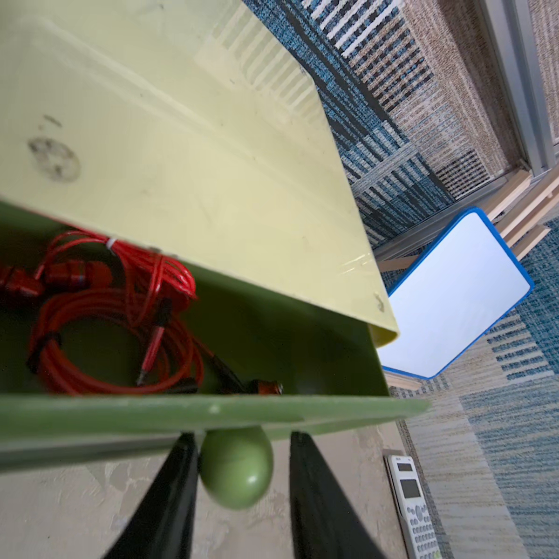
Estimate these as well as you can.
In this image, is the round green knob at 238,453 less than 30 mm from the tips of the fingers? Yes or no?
yes
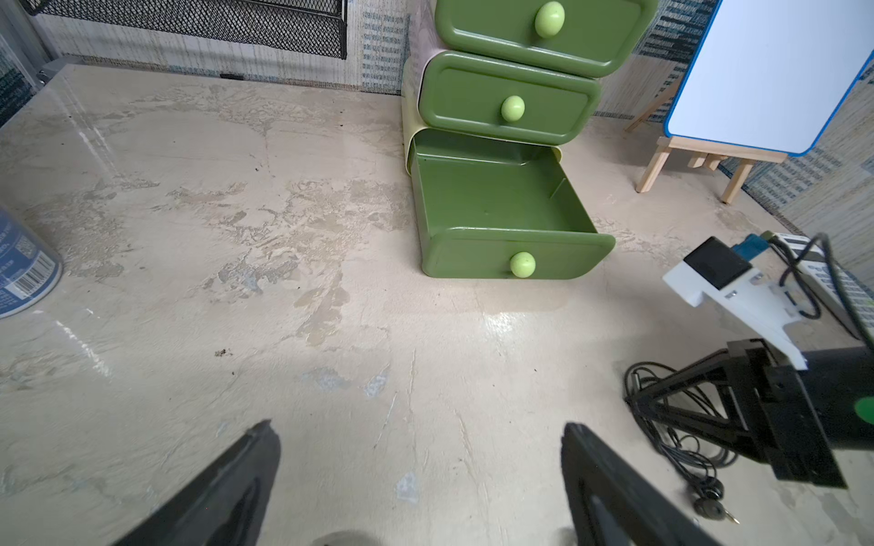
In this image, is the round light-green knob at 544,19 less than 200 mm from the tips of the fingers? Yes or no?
no
